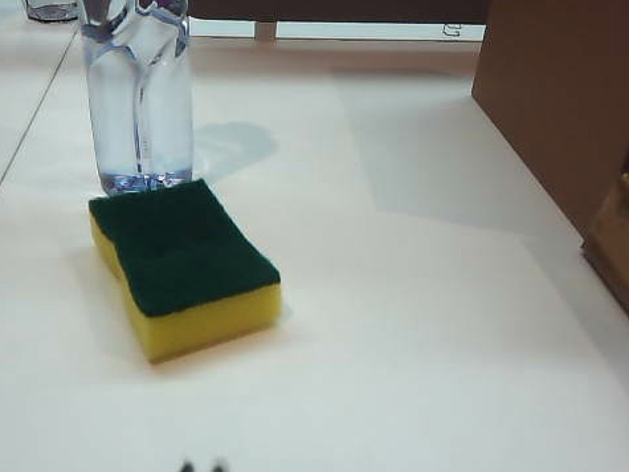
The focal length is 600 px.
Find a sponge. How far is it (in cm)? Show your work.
Pixel: (200, 287)
Endpoints: (120, 283), (245, 239)
Size in pixels = √((245 − 120)² + (283 − 239)²) = 133 px
True size ≈ 6.8 cm
Depth = focal length × true size ÷ size in pixels = 600 × 6.8 ÷ 133 = 30.7 cm
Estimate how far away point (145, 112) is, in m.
0.356
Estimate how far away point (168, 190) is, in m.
0.348
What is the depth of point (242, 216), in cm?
38.3
